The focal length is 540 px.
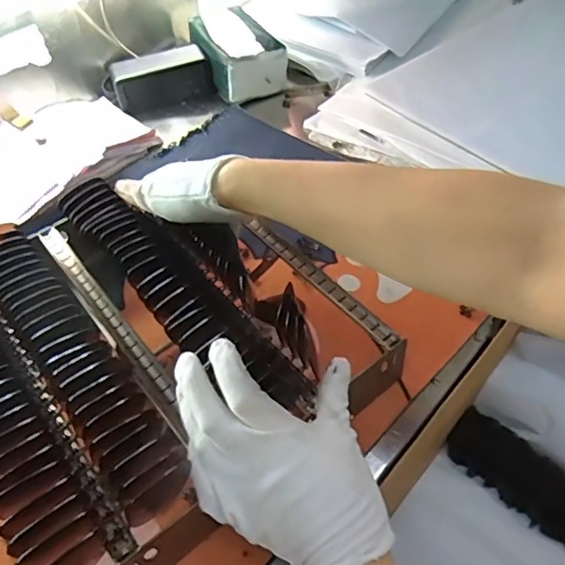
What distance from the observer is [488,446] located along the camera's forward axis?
493 millimetres

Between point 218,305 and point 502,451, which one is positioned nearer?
point 218,305

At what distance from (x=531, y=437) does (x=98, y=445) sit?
0.37 meters

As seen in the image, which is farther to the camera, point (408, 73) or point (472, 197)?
point (408, 73)

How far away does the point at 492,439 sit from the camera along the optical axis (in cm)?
49.4

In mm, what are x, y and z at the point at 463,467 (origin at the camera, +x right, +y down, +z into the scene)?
(165, 169, 495)

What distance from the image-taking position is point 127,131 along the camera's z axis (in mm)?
696

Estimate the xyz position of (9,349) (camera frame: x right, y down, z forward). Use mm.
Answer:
(-192, 47, 382)

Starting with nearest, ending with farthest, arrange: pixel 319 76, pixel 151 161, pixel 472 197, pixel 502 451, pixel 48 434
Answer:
pixel 472 197, pixel 48 434, pixel 502 451, pixel 151 161, pixel 319 76

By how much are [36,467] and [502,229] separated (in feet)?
0.99

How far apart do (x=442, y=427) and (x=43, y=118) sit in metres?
0.59

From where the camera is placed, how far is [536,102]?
0.71 m

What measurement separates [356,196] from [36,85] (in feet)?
1.87

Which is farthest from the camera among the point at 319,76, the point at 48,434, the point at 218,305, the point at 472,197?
the point at 319,76

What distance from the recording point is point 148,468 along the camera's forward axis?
33.9 cm

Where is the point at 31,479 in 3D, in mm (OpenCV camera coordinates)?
(-147, 116, 319)

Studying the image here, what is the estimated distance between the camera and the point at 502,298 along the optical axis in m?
0.31

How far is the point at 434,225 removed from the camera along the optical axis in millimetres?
318

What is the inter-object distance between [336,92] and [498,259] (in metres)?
0.52

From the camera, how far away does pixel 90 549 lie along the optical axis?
316 millimetres

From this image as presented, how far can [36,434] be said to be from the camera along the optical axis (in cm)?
33.9

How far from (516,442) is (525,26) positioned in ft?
2.07

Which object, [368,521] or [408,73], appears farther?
[408,73]
